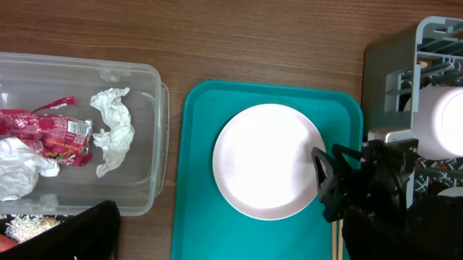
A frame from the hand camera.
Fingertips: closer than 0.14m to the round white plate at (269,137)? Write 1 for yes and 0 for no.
0
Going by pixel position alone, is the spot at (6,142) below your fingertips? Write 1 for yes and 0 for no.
0
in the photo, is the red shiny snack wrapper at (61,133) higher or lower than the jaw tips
higher
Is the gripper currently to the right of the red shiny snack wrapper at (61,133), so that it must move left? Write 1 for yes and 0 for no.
1
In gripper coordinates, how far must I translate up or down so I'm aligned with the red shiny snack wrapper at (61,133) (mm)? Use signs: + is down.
86
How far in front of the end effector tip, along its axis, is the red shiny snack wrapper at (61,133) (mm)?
242
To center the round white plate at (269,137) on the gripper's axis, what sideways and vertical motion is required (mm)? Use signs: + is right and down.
(63, 112)
